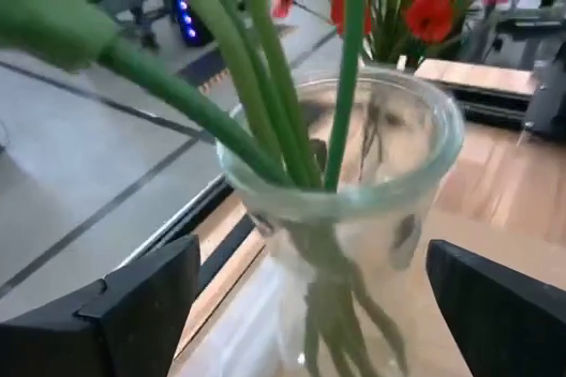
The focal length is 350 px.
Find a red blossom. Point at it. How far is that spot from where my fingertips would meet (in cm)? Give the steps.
Where the fingertips would meet: pixel (319, 256), depth ≈ 11.0 cm
Red blossom: pixel (433, 25), depth ≈ 24.2 cm
Ahead = object depth - fingertip depth = 24.2 - 11.0 = 13.2 cm
Right of the fingertips ≈ 9.3 cm
Down from the fingertips ≈ -13.9 cm
Total distance = sqrt(ahead^2 + right^2 + down^2) = sqrt(13.2^2 + 9.3^2 + (-13.9)^2) = 21.3 cm
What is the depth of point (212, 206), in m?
0.466
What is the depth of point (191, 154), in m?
1.999
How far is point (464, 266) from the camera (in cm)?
8.7
